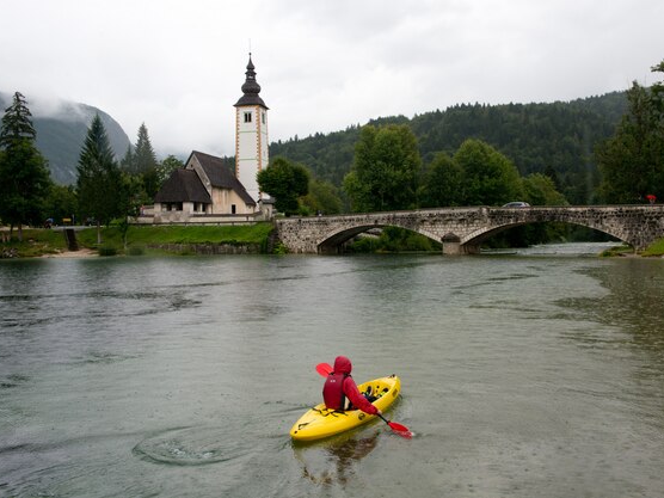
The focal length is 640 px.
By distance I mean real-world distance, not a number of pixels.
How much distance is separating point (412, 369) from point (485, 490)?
283 inches

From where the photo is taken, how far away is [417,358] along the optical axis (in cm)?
1766

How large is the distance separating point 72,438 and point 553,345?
44.2ft

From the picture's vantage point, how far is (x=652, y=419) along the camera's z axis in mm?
12132

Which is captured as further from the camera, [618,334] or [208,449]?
[618,334]

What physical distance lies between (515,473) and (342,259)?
5637 cm

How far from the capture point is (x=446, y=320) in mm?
23939

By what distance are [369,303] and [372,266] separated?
2457 cm

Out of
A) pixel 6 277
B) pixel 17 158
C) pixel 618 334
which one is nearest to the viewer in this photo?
pixel 618 334

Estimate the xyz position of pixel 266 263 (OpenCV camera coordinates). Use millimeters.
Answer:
(-6087, 1343, 59518)

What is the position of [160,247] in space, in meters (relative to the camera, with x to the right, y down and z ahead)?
(-21.10, -0.14, 78.28)

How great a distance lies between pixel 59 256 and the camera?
73141 mm

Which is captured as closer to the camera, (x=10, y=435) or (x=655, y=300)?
(x=10, y=435)

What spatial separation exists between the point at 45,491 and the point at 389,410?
661 centimetres

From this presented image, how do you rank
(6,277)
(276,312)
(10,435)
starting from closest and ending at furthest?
(10,435)
(276,312)
(6,277)

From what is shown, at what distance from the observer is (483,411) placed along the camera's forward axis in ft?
42.4

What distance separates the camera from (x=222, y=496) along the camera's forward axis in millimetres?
9238

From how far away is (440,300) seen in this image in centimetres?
2991

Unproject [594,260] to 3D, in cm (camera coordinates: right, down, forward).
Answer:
(2208, 101, 5382)

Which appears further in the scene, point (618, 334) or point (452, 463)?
point (618, 334)

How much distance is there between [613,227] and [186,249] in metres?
47.4

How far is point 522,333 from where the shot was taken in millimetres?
20875

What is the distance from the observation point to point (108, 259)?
68.2 meters
